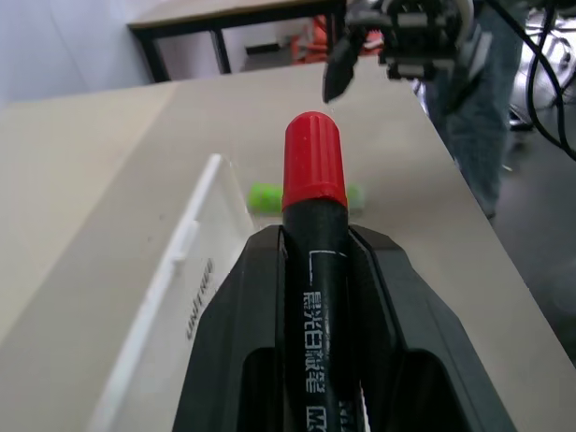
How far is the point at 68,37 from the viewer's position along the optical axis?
0.872m

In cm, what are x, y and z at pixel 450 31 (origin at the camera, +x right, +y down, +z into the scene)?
(11.9, -13.6, 26.9)

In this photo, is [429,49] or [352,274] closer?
[352,274]

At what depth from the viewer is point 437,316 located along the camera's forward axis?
62 millimetres

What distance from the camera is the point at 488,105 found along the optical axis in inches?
41.37

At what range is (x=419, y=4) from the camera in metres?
0.263

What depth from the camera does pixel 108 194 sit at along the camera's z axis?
1.443 ft

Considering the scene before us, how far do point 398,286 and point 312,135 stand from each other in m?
0.058

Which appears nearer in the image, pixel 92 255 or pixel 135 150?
pixel 92 255

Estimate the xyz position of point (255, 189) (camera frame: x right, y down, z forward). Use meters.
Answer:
(-0.032, -0.026, 0.365)

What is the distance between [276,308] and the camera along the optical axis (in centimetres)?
6.2

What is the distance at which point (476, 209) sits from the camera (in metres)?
0.321

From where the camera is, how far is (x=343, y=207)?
0.097 metres

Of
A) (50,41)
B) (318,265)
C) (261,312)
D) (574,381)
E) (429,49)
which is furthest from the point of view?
(50,41)

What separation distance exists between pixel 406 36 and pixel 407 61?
0.020 m

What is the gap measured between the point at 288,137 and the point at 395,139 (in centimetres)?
35.7

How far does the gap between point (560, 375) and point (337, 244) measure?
201 mm

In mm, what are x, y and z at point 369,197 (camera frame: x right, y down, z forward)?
(77, -17, 353)

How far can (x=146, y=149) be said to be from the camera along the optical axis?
1.741 ft

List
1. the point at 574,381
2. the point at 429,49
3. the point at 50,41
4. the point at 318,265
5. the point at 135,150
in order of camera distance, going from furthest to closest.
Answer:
the point at 50,41 > the point at 135,150 > the point at 429,49 > the point at 574,381 > the point at 318,265

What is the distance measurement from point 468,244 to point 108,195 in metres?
0.390

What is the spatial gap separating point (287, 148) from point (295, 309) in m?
0.053

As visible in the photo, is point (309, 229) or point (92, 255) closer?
point (309, 229)
